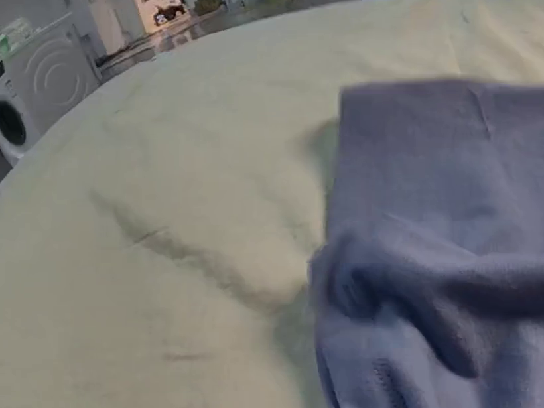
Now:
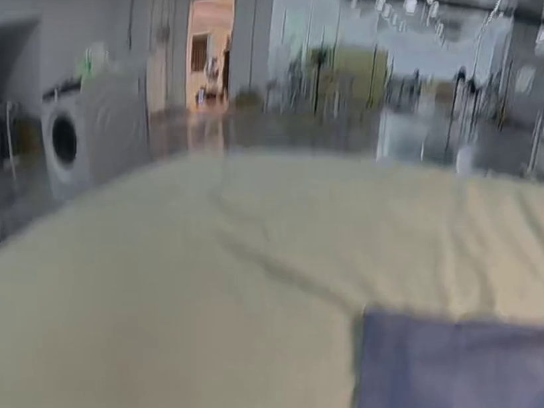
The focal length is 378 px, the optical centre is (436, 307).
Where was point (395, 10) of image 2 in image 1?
out of view
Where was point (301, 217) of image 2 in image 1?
[202, 108]
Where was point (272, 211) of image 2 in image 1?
[167, 115]
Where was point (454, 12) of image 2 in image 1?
out of view
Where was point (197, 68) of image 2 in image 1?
out of view
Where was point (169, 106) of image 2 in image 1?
[129, 40]
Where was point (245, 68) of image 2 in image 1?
out of view
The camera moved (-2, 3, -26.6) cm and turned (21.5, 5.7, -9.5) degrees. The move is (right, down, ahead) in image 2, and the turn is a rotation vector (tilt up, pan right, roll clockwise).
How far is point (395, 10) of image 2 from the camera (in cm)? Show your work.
In image 1: out of view, so can't triangulate
Depth by eye ≈ 545.6 cm
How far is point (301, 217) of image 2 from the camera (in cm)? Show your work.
In image 1: (202, 108)
Lens distortion: too large to triangulate
Depth by eye ≈ 62.5 cm
